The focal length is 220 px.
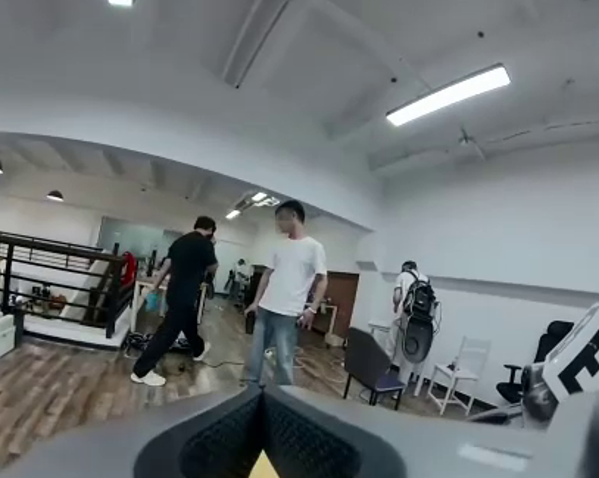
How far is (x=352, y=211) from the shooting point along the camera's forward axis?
3719 millimetres

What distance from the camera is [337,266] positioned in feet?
15.80

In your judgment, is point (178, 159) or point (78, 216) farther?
point (78, 216)

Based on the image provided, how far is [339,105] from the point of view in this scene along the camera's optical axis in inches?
121.44

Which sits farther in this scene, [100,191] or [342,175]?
[100,191]

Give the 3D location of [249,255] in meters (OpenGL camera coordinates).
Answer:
(-1.380, -0.432, -6.042)

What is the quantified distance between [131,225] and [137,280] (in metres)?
3.13

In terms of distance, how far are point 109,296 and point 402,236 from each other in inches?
166.76

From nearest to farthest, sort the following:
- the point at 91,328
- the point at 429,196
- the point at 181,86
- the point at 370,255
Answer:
the point at 91,328 → the point at 181,86 → the point at 429,196 → the point at 370,255

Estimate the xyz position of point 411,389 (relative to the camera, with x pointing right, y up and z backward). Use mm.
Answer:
(1567, -1907, -2437)

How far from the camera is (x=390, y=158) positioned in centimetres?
372.3

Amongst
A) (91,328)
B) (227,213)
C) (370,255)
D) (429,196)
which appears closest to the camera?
(91,328)

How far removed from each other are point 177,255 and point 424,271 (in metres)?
3.33

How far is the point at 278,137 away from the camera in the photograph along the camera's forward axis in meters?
3.10

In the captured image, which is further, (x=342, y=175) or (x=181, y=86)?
(x=342, y=175)

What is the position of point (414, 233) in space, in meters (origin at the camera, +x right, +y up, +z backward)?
(1.853, 0.134, -3.512)

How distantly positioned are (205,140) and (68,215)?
4.83 m

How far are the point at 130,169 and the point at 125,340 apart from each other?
428.3cm

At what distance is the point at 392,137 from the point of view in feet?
11.05

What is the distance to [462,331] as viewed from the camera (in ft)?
8.53

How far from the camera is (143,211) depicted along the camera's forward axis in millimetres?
4791

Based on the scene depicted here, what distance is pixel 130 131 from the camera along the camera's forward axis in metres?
2.04

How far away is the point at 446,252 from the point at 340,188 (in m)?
1.85
